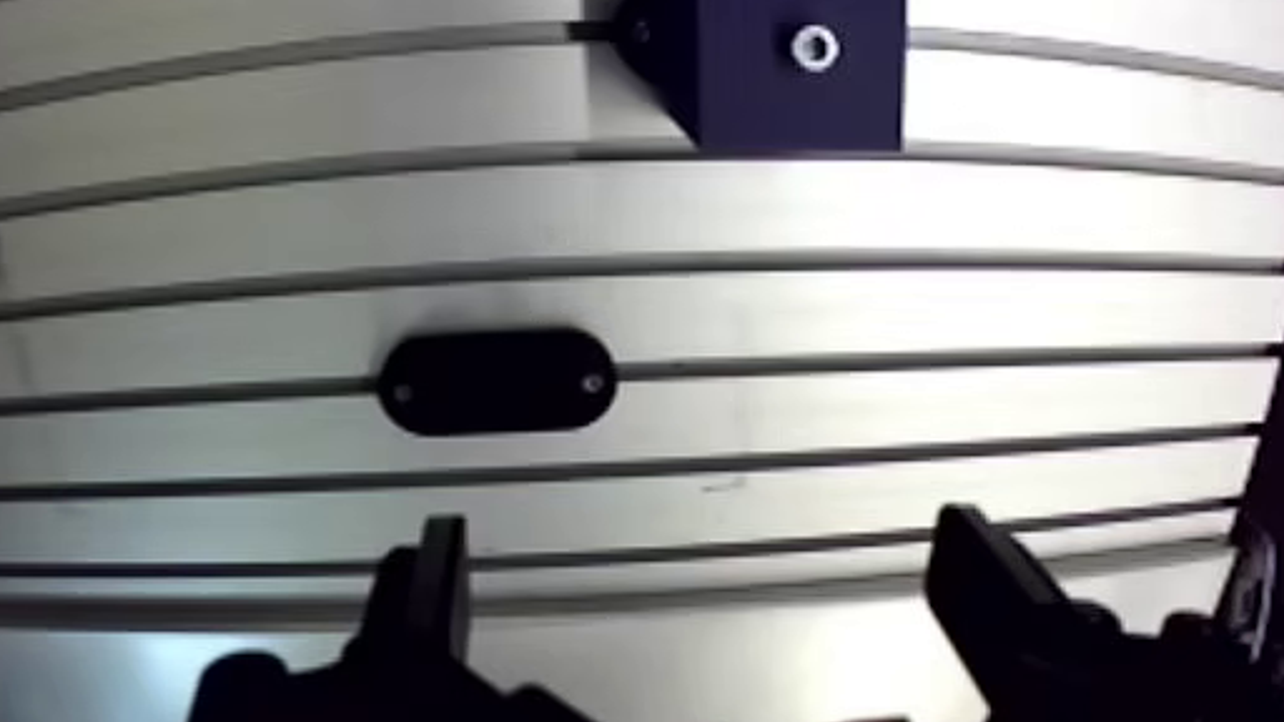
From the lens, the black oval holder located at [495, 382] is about 16.4 in away.
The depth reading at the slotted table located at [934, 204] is 15.4 in.
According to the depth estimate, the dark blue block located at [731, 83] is 11.9 in from the camera.
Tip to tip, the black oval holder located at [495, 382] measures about 4.2 in.
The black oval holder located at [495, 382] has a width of 1.8 in.
